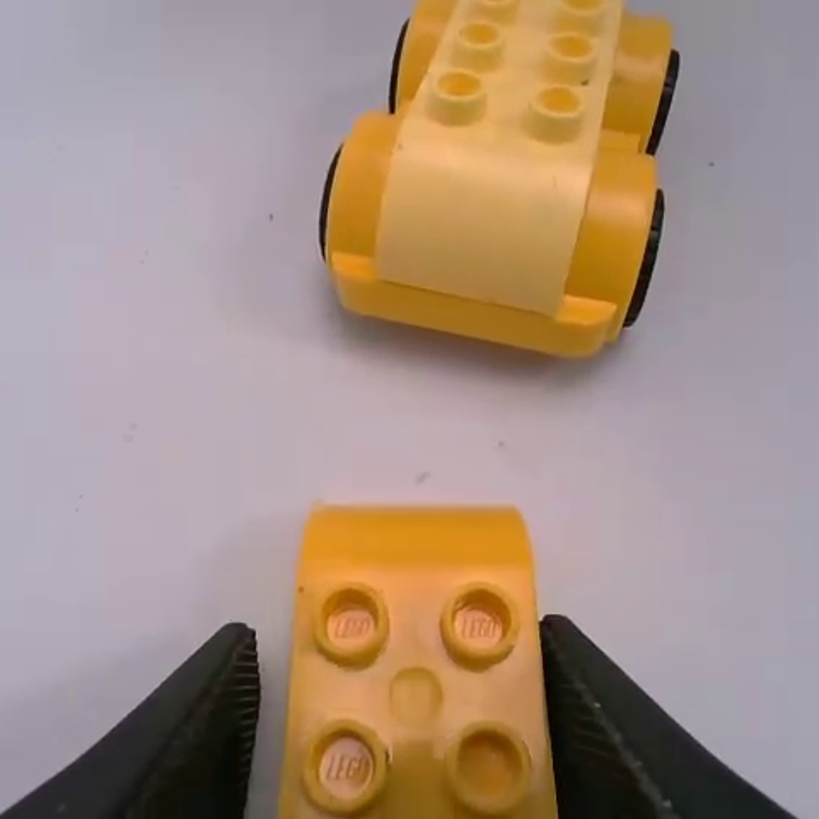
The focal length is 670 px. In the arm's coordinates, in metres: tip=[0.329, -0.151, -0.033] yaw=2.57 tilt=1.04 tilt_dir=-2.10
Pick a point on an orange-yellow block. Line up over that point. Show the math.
Orange-yellow block: pixel (417, 697)
Spot straight below the gripper: (396, 657)
Offset right in the image ≈ 0.003 m
Offset up in the image ≈ -0.007 m
Image right, in the arm's axes = (cos(yaw), sin(yaw)) = (cos(2.57), sin(2.57)) = (-0.841, 0.541)
Image up, in the arm's axes = (-sin(yaw), cos(yaw)) = (-0.541, -0.841)
Move = offset right × image right + offset up × image up = 0.003 × (-0.841, 0.541) + (-0.007) × (-0.541, -0.841) = (0.001, 0.008) m
Target = tip + move = (0.329, -0.151) + (0.001, 0.008) = (0.330, -0.143) m
Distance to move = √(0.001² + 0.008²) = 0.008 m
Lined up before the move (within 0.02 m)? 0.008 < 0.02, so yes
